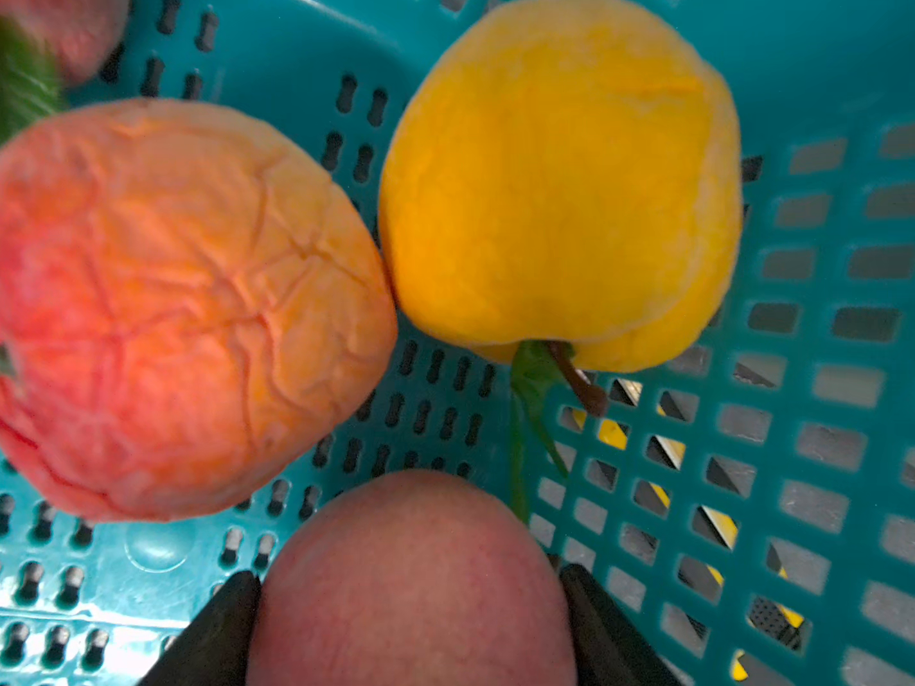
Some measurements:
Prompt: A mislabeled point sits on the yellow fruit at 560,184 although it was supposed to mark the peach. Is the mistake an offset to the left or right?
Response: right

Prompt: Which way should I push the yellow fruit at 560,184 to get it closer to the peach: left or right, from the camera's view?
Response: left

